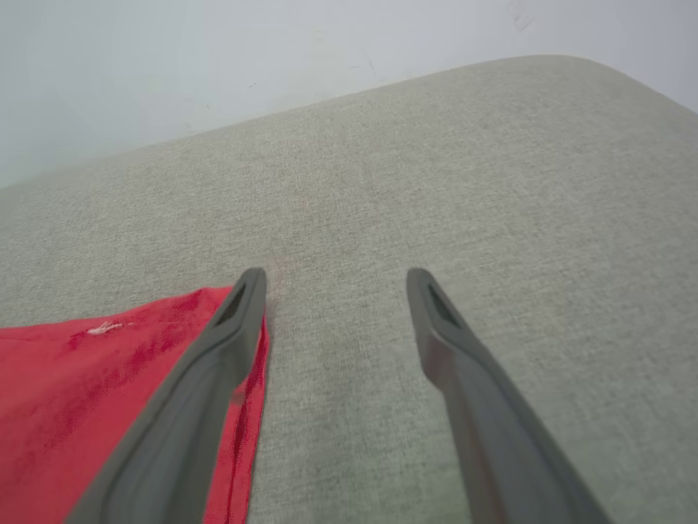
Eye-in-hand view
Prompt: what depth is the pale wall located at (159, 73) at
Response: Approx. 446 mm.

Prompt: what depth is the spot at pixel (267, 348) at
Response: Approx. 156 mm.

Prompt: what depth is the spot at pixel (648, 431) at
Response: Approx. 124 mm.

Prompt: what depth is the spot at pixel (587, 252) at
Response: Approx. 172 mm.

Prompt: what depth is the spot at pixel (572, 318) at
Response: Approx. 152 mm.

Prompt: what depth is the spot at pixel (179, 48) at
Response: Approx. 430 mm.

